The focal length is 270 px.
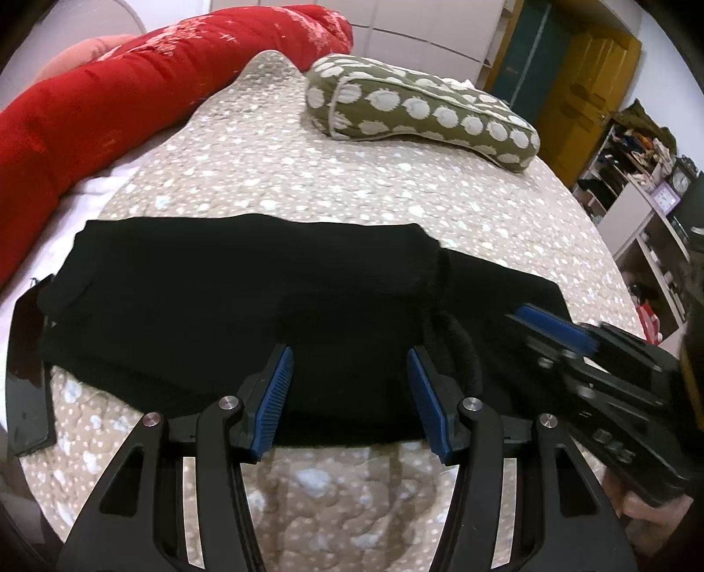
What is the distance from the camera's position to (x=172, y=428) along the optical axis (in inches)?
2.59

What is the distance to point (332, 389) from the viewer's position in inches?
5.46

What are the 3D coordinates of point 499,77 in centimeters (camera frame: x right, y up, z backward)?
(165.4, 231.0, -194.0)

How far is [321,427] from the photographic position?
131mm

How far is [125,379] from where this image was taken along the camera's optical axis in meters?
0.112

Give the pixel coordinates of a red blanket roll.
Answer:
[110, 101]

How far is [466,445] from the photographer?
2.44 inches

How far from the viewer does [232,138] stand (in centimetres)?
31.2

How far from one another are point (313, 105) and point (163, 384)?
377mm

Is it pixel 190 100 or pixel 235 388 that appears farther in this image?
pixel 190 100

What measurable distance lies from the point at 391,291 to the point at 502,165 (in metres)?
0.412

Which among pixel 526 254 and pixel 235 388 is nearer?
pixel 235 388

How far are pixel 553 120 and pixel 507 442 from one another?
3.486 metres

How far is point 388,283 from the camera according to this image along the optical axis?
176 mm

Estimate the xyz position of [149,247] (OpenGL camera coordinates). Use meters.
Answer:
(-0.140, 0.029, -0.153)

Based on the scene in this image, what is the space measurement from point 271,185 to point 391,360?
0.676 feet

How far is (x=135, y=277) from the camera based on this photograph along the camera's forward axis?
141 mm

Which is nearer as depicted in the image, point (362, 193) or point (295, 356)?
point (295, 356)

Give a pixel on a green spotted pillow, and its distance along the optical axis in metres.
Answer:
(423,115), 0.315 metres

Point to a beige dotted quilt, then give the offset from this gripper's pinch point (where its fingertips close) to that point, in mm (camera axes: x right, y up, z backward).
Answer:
(352,185), offset (5, 144, -144)
